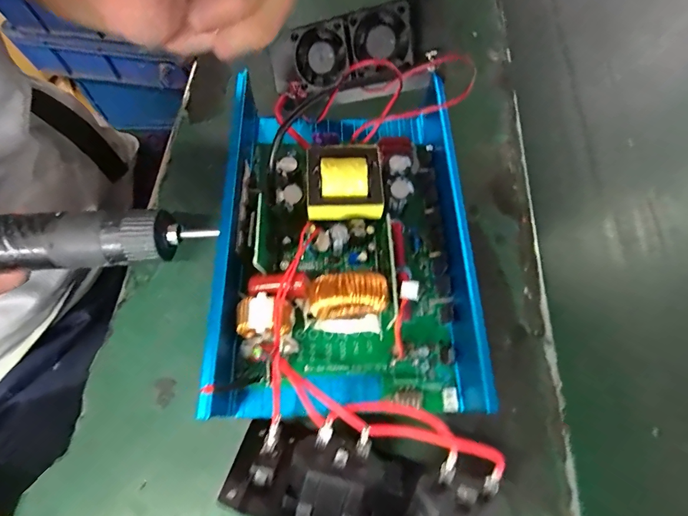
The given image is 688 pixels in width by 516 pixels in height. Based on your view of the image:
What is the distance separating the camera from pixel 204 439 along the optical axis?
8.11 inches

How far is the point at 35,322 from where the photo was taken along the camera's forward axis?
13.39 inches

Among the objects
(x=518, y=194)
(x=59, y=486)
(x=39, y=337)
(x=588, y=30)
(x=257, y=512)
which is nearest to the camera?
(x=257, y=512)

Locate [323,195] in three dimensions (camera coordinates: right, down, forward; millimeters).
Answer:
(-13, -38, 220)

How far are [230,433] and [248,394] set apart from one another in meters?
0.03

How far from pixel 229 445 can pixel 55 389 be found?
0.902 feet

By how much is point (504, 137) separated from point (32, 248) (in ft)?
1.11

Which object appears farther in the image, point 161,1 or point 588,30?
point 588,30

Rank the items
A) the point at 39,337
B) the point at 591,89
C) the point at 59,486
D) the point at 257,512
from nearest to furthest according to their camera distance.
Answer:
the point at 257,512 → the point at 59,486 → the point at 39,337 → the point at 591,89

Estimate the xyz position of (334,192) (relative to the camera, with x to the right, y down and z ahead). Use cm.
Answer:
(-0.6, -3.9, 22.0)

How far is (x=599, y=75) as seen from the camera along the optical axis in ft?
2.60

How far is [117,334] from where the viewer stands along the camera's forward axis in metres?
0.23

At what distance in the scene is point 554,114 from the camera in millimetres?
1001

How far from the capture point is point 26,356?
0.36 metres

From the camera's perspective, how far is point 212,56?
31.8cm

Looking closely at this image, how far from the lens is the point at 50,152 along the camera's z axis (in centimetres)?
34.8

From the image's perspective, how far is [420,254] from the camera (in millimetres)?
236

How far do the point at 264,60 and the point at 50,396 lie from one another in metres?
0.38

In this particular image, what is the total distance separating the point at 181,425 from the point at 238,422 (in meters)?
0.03

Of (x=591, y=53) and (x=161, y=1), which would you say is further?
(x=591, y=53)

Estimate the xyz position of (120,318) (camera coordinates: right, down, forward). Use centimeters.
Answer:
(-14.3, 3.9, 23.4)

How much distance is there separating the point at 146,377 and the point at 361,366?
13.0cm
